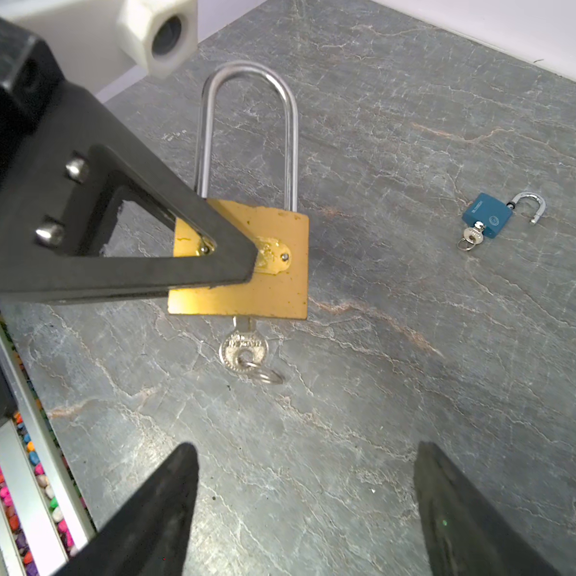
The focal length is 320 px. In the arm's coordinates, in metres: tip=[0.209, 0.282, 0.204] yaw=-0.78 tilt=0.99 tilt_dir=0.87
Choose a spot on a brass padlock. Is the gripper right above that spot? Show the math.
Brass padlock: pixel (272, 294)
Spot straight below the gripper: (328, 467)
Error right in the image ≈ -0.014 m
Error up in the image ≈ 0.058 m
Image right, in the arm's axes = (cos(yaw), sin(yaw)) = (cos(-0.78), sin(-0.78)) = (0.711, -0.703)
Image up, in the arm's axes = (-sin(yaw), cos(yaw)) = (0.703, 0.711)
Move = error right × image right + error up × image up = -0.014 × (0.711, -0.703) + 0.058 × (0.703, 0.711) = (0.031, 0.051) m
New position = tip + move = (0.209, 0.282) + (0.031, 0.051) = (0.240, 0.333) m
Length of the move = √(0.031² + 0.051²) = 0.060 m
Lined up (within 0.02 m)? 0.060 ≥ 0.02, so no
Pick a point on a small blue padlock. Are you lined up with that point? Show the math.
Small blue padlock: pixel (487, 214)
Spot straight below the gripper: (328, 467)
Error right in the image ≈ 0.173 m
Error up in the image ≈ 0.215 m
Image right, in the arm's axes = (cos(yaw), sin(yaw)) = (cos(-0.78), sin(-0.78)) = (0.711, -0.703)
Image up, in the arm's axes = (-sin(yaw), cos(yaw)) = (0.703, 0.711)
Move = error right × image right + error up × image up = 0.173 × (0.711, -0.703) + 0.215 × (0.703, 0.711) = (0.274, 0.031) m
New position = tip + move = (0.209, 0.282) + (0.274, 0.031) = (0.483, 0.313) m
Length of the move = √(0.274² + 0.031²) = 0.276 m
Lined up (within 0.02 m)? 0.276 ≥ 0.02, so no
